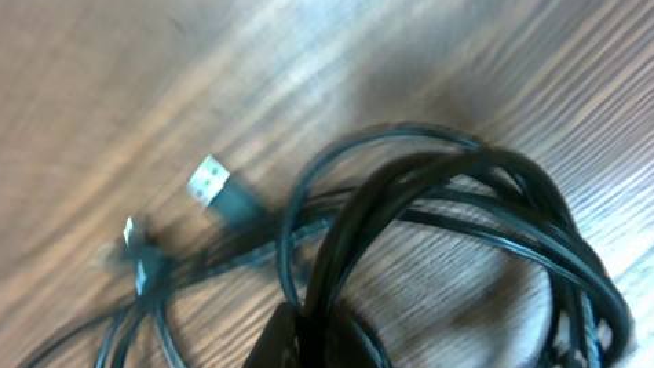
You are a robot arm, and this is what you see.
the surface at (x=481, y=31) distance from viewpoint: 15.1cm
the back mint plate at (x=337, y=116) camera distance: not visible
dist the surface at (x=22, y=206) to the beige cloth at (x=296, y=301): beige cloth not visible
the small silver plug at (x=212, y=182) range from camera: 17.8cm
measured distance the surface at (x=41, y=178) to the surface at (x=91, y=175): 2.4cm
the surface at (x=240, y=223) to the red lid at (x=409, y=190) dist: not found
